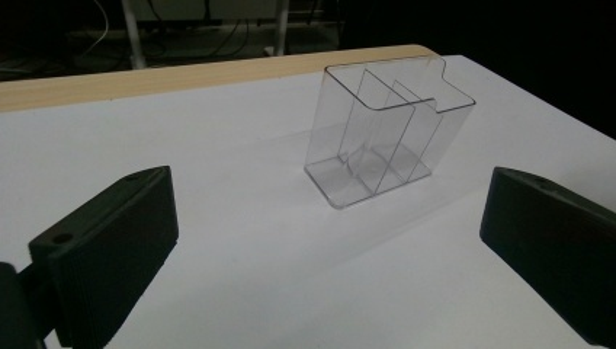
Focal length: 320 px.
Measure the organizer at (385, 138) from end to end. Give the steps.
Physical span ~ 14.7 cm
Edges: (308, 148), (461, 89)
Span in the image = sqrt((461 - 308)**2 + (148 - 89)**2) = 164 px
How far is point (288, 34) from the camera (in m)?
2.16
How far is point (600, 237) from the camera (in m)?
0.06
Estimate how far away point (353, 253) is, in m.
0.24
